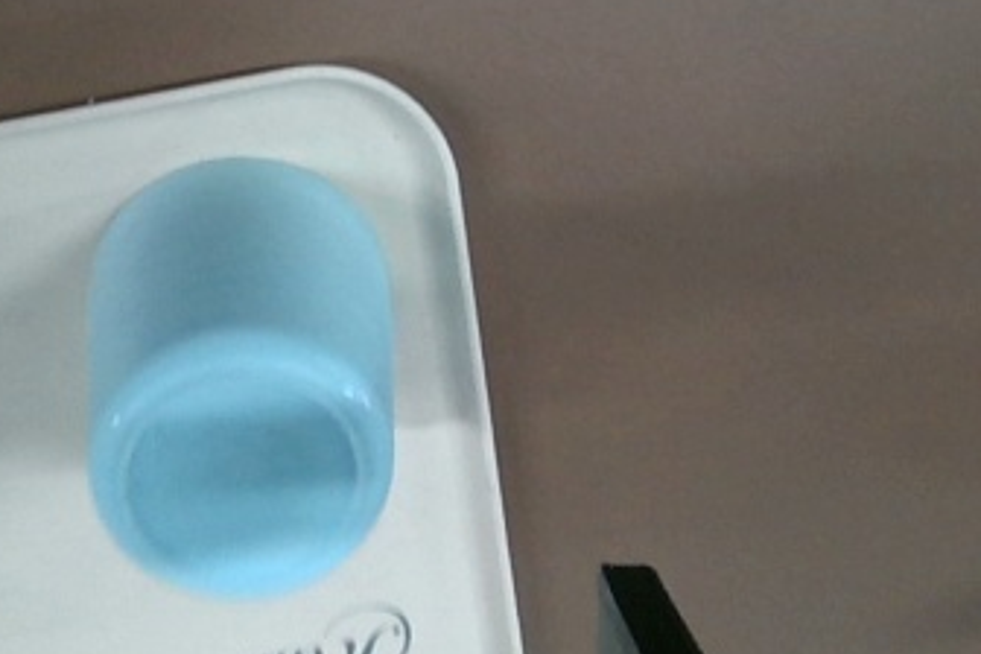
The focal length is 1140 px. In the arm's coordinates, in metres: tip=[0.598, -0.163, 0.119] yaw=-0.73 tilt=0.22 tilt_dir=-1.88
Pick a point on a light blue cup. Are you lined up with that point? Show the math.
Light blue cup: at (243, 310)
Going straight down, the gripper lands at: (260, 454)
Offset right in the image ~ -0.002 m
Offset up in the image ~ 0.021 m
Image right, in the arm's axes = (cos(yaw), sin(yaw)) = (cos(-0.73), sin(-0.73)) = (0.745, -0.667)
Image up, in the arm's axes = (-sin(yaw), cos(yaw)) = (0.667, 0.745)
Move = offset right * image right + offset up * image up = -0.002 * (0.745, -0.667) + 0.021 * (0.667, 0.745) = (0.013, 0.017) m
Target = tip + move = (0.598, -0.163) + (0.013, 0.017) = (0.611, -0.146) m
Distance to move = sqrt(0.013**2 + 0.017**2) = 0.021 m
Lined up (within 0.02 m)? 0.021 >= 0.02, so no
